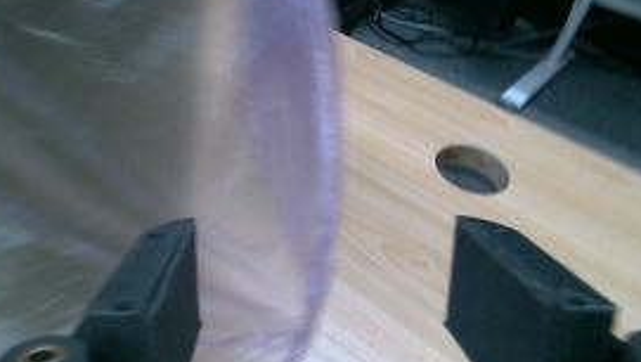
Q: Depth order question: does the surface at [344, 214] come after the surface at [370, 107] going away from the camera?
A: no
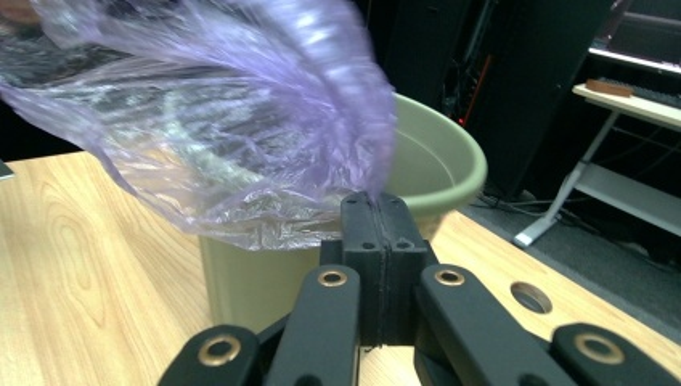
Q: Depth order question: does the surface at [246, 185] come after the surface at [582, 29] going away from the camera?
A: no
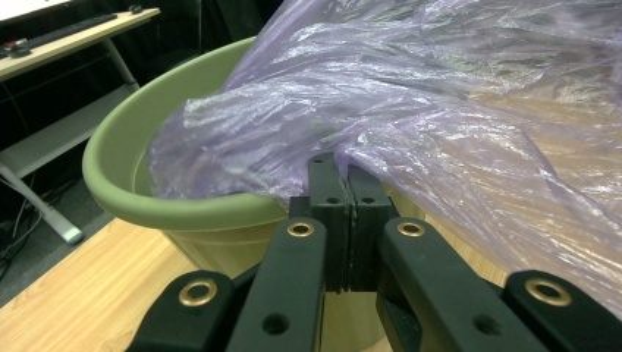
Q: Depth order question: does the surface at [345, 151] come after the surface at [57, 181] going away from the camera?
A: no
